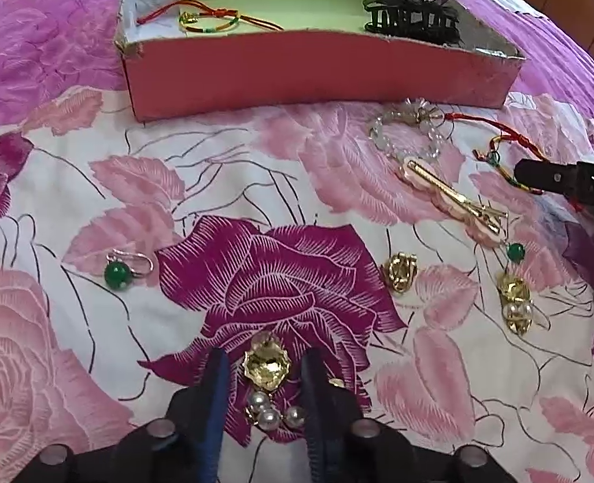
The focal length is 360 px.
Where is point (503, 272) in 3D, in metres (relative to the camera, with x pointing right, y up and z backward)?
(0.100, -0.013, -0.150)

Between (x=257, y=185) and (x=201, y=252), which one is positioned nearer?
(x=201, y=252)

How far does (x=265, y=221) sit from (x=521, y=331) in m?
0.12

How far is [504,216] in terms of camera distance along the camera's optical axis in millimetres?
171

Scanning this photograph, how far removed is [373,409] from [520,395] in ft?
0.23

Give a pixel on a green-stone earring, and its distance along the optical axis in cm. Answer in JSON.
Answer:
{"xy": [120, 269], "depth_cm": 11.3}

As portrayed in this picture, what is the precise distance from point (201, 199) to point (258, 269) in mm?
38

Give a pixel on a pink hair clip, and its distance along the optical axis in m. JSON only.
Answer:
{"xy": [458, 201], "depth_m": 0.165}

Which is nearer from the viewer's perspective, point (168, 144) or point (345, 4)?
point (168, 144)

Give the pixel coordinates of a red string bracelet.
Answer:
(209, 19)

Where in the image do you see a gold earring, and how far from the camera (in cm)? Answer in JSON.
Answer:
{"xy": [401, 269], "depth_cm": 13.6}

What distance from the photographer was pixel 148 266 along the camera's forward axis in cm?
11.8

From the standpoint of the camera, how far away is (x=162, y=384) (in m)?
0.10

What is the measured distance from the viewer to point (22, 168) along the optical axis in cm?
12.6

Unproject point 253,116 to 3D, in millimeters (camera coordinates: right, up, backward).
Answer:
(-21, 64, -173)

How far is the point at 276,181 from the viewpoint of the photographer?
151 millimetres

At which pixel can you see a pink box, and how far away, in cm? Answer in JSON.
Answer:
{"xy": [302, 70], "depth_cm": 16.6}

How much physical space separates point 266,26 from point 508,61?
179 mm

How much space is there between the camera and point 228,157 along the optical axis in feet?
0.51

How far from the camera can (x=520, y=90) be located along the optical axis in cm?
27.0

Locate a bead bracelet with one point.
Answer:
(406, 128)

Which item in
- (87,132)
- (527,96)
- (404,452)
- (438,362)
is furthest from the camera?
(527,96)

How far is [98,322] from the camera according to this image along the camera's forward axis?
0.332 feet
